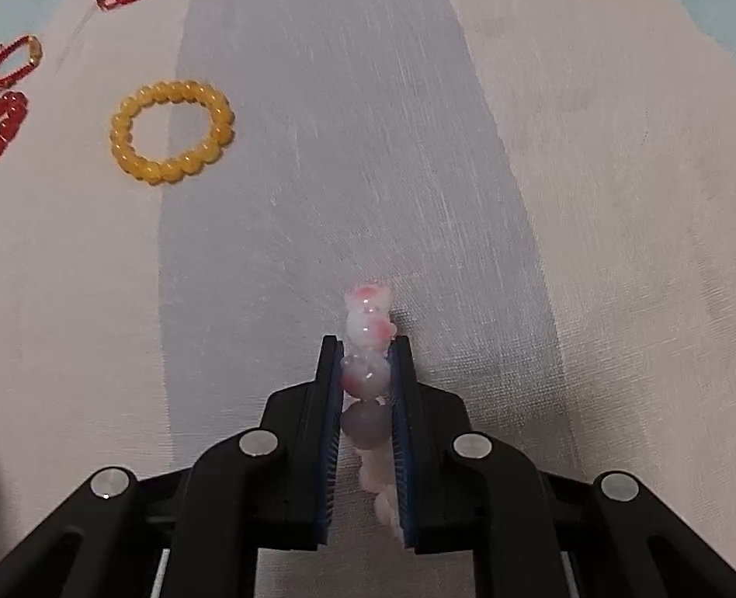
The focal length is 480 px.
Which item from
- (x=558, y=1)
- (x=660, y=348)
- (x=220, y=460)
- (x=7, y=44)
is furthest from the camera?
(x=7, y=44)

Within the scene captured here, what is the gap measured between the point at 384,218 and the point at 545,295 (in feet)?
0.232

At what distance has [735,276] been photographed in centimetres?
16.7

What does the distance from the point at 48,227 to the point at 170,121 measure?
9.1 centimetres

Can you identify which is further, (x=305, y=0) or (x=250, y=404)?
(x=305, y=0)

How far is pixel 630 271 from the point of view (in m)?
0.173

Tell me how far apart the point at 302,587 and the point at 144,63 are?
288 millimetres

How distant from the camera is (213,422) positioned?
17.2cm

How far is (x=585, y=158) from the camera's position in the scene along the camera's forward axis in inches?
7.49

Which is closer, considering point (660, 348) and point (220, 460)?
point (220, 460)

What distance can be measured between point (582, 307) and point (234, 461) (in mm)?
145

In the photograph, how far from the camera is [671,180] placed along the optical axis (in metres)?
0.183

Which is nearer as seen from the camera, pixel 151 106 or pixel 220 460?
pixel 220 460

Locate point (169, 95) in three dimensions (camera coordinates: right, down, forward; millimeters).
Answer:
(-106, -105, 223)

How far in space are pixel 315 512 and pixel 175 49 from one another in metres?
0.275

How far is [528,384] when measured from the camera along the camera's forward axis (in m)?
0.166

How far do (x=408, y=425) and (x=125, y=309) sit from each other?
15.7 cm

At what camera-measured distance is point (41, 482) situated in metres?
0.174

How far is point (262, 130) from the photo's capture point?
214mm

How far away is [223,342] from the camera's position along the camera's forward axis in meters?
0.182

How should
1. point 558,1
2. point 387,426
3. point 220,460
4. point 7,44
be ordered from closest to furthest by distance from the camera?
1. point 220,460
2. point 387,426
3. point 558,1
4. point 7,44

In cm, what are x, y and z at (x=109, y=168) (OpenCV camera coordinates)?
(-13.9, -6.6, 22.3)

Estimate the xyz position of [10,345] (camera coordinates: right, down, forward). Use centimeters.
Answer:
(-18.8, 3.1, 20.2)
